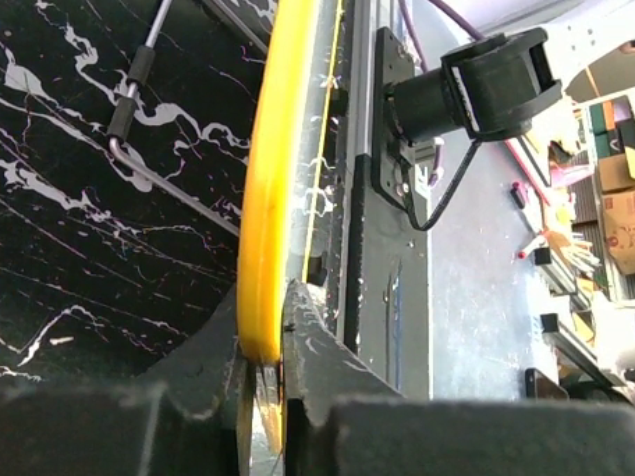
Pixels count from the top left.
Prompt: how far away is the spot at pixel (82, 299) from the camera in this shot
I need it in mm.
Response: I'd estimate 251 millimeters.

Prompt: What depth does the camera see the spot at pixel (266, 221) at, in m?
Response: Maybe 0.078 meters.

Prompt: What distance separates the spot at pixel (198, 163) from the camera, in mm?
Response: Maybe 331 millimeters.

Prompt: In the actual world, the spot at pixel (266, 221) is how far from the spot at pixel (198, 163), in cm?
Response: About 26.5 centimeters.

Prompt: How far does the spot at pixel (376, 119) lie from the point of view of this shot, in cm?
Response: Maybe 52.4 centimeters.

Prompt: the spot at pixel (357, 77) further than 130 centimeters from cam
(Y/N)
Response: N

